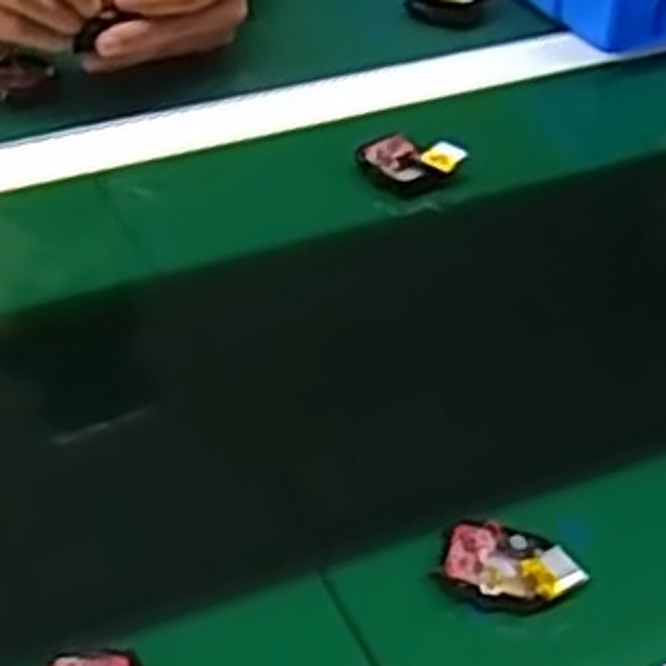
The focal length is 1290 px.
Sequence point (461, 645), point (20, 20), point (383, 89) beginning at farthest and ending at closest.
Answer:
point (383, 89) → point (20, 20) → point (461, 645)

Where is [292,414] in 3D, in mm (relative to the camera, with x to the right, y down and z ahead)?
(-42, 86, 1356)

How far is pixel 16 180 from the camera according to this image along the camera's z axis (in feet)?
2.599

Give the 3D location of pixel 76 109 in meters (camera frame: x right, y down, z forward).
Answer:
(-0.155, -0.135, 0.784)

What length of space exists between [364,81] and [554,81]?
12.4 cm

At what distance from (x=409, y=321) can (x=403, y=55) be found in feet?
1.944

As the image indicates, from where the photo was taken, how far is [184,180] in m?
0.824

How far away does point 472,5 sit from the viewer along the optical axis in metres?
0.862

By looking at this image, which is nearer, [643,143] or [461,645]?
[461,645]

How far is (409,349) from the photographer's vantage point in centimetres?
145.0

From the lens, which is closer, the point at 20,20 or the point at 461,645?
the point at 461,645

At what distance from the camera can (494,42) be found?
86.4 cm

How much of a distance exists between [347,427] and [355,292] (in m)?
0.147

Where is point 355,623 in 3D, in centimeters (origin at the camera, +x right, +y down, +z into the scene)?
(0.9, 11.5, 50.2)

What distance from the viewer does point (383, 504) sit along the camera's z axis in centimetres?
145.2

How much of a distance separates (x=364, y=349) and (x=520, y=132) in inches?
22.64

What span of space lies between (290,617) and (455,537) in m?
0.075

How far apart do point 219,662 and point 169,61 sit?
42.5 cm

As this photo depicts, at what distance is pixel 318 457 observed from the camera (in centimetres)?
138.5

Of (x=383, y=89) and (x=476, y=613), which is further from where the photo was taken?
(x=383, y=89)

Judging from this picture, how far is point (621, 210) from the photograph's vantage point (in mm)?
1507

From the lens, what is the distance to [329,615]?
1.661ft

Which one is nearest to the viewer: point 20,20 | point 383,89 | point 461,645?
point 461,645
